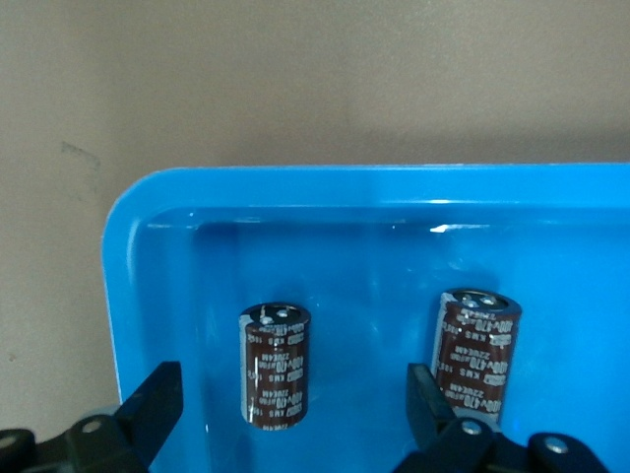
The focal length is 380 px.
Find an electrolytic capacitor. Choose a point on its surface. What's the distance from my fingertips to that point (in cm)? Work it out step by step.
Where the fingertips would meet: at (294, 385), depth ≈ 16.4 cm
Electrolytic capacitor: at (275, 366), depth ≈ 15.0 cm
Ahead = object depth − fingertip depth = 15.0 − 16.4 = -1.4 cm
Right of the fingertips ≈ -0.7 cm
Down from the fingertips ≈ -1.3 cm
Straight-line distance = √(ahead² + right² + down²) = √((-1.4)² + (-0.7)² + (-1.3)²) = 2.0 cm
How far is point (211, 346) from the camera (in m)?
0.184
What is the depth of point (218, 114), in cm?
16.4
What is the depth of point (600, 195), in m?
0.122
